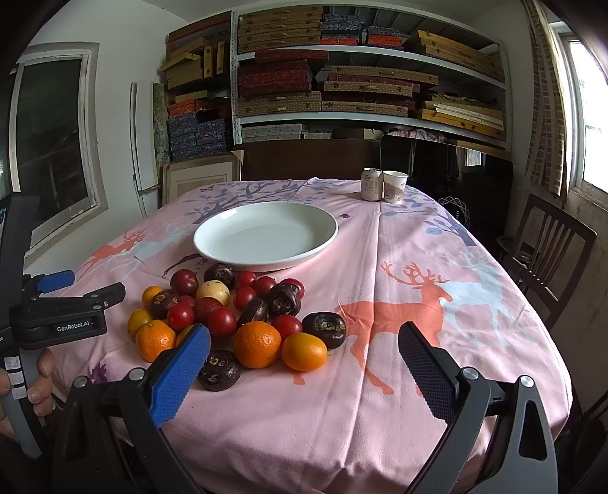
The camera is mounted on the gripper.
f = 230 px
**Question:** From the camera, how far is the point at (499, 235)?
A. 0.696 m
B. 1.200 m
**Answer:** B

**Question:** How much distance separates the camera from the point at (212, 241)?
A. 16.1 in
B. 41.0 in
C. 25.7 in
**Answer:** A

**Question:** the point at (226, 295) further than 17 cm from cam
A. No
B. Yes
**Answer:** B

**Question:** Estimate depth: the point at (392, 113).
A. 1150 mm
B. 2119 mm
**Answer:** A

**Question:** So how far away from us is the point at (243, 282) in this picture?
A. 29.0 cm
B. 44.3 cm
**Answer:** A

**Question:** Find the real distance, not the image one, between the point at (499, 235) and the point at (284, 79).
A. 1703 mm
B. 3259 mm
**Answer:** A

